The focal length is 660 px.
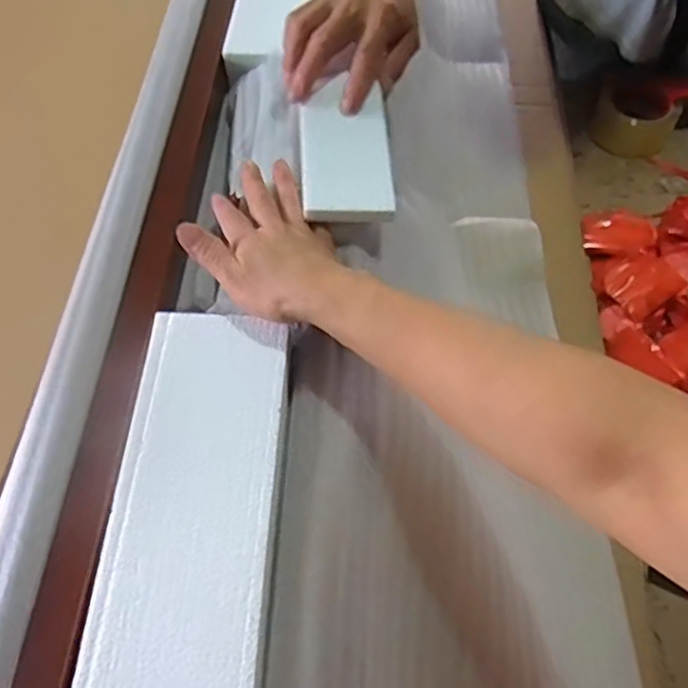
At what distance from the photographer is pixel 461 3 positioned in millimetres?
899

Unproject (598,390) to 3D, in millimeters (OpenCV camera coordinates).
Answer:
(120, 22, 314)

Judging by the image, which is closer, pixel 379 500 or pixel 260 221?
pixel 379 500

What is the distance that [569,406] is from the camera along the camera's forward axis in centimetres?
32.1

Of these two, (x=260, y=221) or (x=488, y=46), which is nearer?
(x=260, y=221)

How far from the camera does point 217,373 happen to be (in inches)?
17.45

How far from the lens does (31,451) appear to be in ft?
1.400

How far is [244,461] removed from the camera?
16.16 inches

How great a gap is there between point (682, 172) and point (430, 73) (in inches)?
13.97

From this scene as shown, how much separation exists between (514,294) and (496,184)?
0.159 meters

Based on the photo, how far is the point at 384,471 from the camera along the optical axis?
43.7 centimetres

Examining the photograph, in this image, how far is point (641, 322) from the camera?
71.3 centimetres

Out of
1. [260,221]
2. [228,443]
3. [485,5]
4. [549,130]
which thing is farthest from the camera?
[485,5]

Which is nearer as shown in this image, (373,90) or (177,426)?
(177,426)

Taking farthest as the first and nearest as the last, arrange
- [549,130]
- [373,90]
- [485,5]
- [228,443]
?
[485,5]
[549,130]
[373,90]
[228,443]

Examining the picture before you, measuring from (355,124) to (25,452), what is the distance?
0.346m

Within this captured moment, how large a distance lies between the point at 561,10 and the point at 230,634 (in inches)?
35.54

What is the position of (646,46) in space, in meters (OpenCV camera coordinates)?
(0.390, -0.383, 0.854)

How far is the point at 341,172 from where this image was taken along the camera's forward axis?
0.513 meters

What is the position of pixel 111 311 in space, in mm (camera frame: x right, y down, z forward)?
(-169, -24, 482)

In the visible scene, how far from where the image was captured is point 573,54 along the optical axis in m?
0.930

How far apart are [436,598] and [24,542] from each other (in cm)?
25.5

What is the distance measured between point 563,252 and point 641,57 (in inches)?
13.03
